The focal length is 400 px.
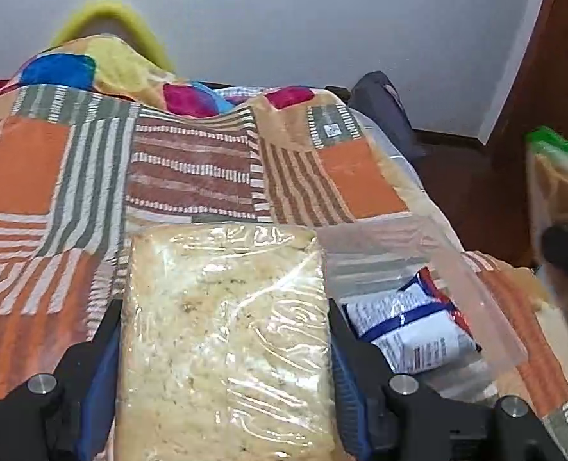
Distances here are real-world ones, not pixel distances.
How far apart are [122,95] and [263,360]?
0.689 meters

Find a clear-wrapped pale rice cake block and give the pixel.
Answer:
(225, 364)

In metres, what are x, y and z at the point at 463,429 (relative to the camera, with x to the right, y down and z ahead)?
(0.038, 0.040, 0.067)

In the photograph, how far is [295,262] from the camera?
10.7cm

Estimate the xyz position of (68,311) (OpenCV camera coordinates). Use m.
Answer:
(-0.170, 0.068, 0.276)

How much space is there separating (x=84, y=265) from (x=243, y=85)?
1399mm

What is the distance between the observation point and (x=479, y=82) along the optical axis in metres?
1.941

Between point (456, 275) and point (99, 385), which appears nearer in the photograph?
point (99, 385)

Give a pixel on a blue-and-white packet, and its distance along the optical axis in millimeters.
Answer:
(411, 326), 277 millimeters

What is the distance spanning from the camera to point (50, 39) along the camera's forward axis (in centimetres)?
115.3

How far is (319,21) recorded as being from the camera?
1464 mm

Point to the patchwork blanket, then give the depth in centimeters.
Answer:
(20, 178), 44.3 centimeters

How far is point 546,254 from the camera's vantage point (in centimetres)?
15.7

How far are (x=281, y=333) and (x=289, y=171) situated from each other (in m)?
0.543

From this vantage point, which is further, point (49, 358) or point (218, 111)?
point (218, 111)

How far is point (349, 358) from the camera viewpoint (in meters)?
0.089

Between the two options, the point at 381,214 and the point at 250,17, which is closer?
the point at 381,214

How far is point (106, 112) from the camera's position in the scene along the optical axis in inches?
22.05

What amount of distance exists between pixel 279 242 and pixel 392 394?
0.172ft

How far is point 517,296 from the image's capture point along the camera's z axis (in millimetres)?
378
